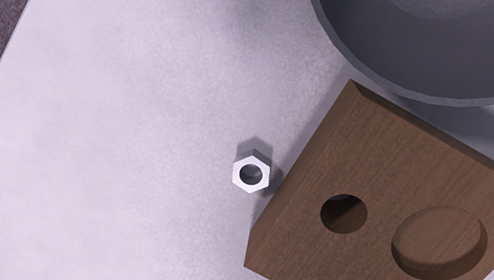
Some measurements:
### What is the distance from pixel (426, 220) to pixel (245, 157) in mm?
93

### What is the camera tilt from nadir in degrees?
22

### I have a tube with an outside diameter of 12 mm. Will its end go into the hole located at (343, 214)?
yes

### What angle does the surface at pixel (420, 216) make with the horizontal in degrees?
0

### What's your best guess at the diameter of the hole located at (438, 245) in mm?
43

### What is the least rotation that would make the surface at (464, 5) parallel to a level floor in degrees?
3

